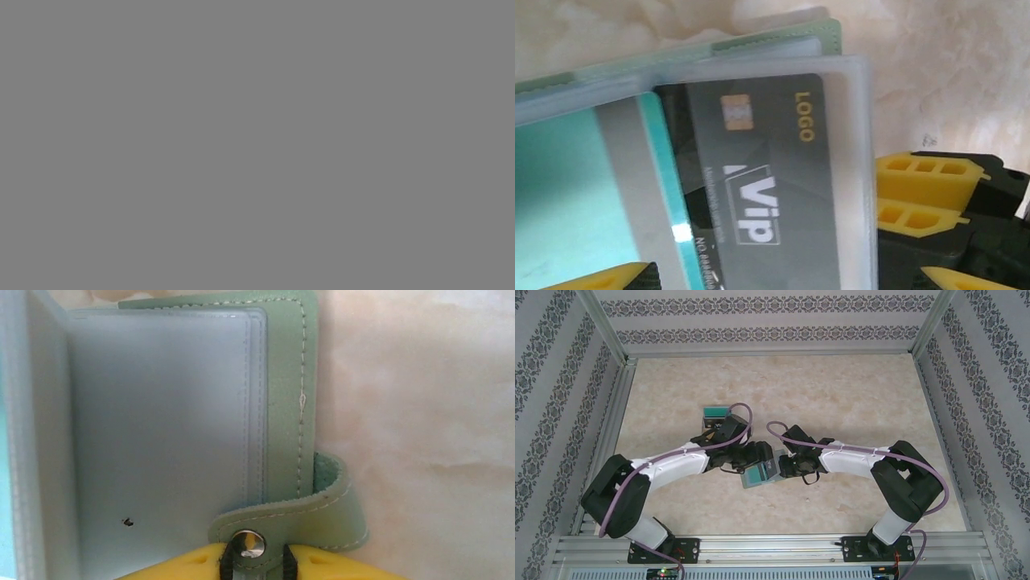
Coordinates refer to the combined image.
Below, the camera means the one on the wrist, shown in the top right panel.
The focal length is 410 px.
(1) Is the gripper lined up with the teal card seen at (x=543, y=205) to within 5 centimetres?
Solution: no
(2) How much left-right adjustment before the fingers are lined up with the dark VIP credit card seen at (x=768, y=185)?
Solution: left 0.5 centimetres
(3) The dark VIP credit card seen at (x=768, y=185): still ahead of the fingertips after they advance 6 centimetres in the direction they face?
Solution: no
(4) What vertical correction in the tool frame aligns the tool tip with the dark VIP credit card seen at (x=768, y=185)?
Solution: up 0.3 centimetres
(5) Along the tool's pointing axis, how far past the tip is the teal card seen at (x=543, y=205)?
Solution: 2.2 centimetres
